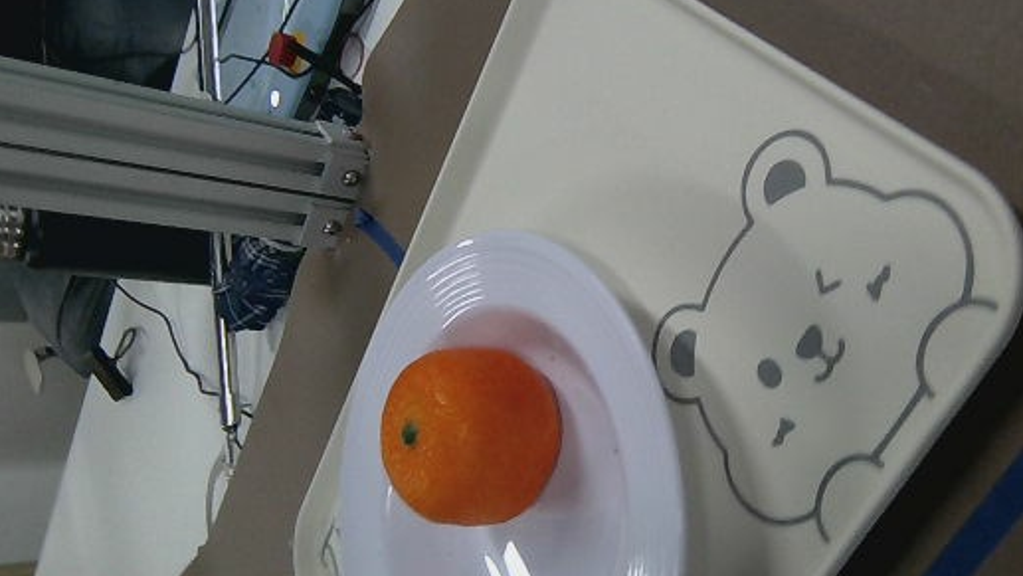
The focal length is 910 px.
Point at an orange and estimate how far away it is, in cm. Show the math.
Position in the image: (471, 426)
Endpoints: (380, 437), (560, 437)
Span in the image = 560 - 380 = 180 px
Actual span ≈ 7.0 cm
Distance from the camera = focal length × actual span / span in the image = 910 × 7.0 / 180 = 35.4 cm
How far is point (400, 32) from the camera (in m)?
0.493
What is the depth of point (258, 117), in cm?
48.0
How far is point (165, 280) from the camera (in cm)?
90.7
